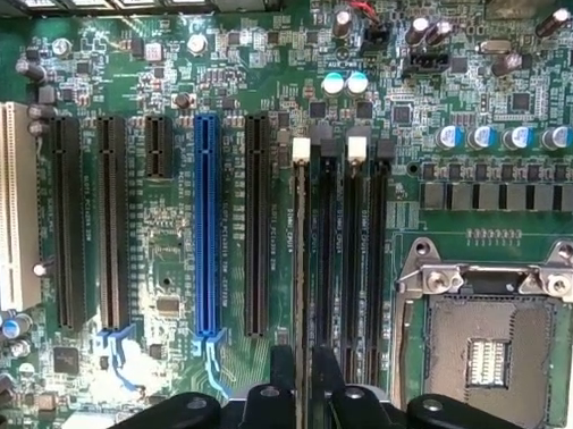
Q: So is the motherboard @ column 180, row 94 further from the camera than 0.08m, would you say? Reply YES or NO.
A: YES.
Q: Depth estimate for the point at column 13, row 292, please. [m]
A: 0.179
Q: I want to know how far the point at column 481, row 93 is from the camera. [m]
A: 0.179
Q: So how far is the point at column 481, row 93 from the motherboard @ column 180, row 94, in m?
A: 0.121
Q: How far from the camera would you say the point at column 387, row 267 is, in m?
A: 0.185
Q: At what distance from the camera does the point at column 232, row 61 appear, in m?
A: 0.184
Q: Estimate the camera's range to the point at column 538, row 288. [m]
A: 0.182
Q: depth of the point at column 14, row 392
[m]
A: 0.198
